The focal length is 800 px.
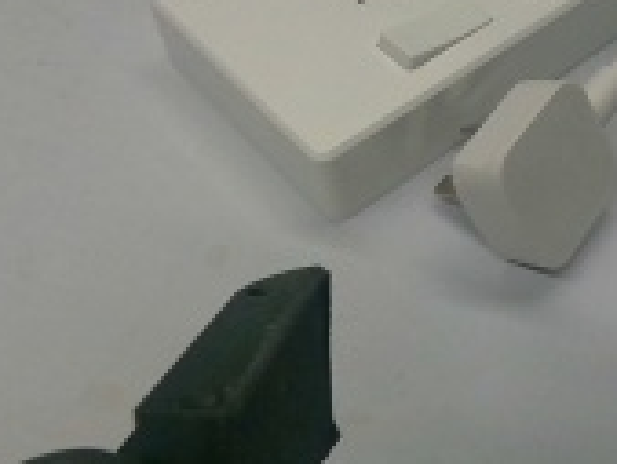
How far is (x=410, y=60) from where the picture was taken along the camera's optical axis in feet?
0.662

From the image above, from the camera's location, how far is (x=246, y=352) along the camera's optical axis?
0.271 ft

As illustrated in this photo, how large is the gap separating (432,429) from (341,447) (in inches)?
0.80

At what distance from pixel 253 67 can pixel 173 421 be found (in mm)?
152

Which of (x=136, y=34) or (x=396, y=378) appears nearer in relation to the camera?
(x=396, y=378)

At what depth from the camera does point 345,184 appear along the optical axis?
0.201m

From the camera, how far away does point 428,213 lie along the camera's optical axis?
20.7 centimetres

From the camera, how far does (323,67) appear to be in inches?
8.22

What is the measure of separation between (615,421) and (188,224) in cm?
11.9

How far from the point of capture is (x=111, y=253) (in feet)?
0.712

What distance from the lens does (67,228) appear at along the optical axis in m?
0.225

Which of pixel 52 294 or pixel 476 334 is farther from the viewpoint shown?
pixel 52 294

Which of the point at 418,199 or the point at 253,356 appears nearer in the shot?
the point at 253,356

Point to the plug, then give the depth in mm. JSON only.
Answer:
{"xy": [531, 177], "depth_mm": 171}

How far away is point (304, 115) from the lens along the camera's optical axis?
0.657 ft

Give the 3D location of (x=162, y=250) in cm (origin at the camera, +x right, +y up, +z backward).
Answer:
(-3.6, -0.5, -21.5)

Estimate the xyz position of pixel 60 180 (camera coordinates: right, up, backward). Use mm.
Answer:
(-65, 13, -235)

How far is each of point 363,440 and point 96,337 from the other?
0.070 metres
